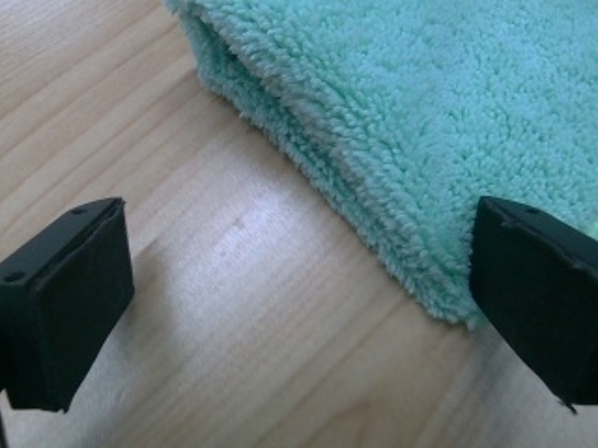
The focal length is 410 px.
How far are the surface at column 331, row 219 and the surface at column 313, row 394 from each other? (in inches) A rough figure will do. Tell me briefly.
~2 inches

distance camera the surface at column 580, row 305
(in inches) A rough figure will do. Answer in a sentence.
It's about 3 inches away.

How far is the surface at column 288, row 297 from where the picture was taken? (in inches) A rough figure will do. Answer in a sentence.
I'd estimate 4 inches.

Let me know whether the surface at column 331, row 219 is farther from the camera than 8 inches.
No.

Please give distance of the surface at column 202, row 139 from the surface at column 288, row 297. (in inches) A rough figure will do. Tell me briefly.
approx 2 inches

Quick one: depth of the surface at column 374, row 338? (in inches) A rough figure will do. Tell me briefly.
Around 4 inches.

